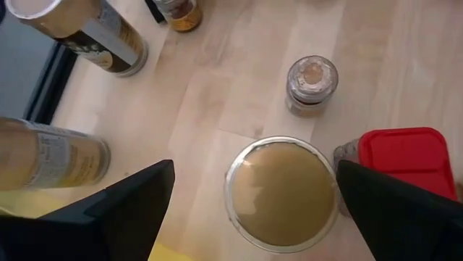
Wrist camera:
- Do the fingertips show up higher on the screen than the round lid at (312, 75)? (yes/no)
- No.
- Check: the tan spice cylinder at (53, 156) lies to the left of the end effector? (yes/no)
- yes
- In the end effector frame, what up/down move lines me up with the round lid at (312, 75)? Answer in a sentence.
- The round lid at (312, 75) is 35 mm up.
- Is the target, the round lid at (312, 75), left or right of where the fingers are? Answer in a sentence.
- That's right.
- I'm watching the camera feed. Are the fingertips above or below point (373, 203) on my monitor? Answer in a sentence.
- In the picture, the fingertips are above point (373, 203).
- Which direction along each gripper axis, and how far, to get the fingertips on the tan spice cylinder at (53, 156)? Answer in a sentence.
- Shift 163 mm left, 32 mm down and 82 mm forward.
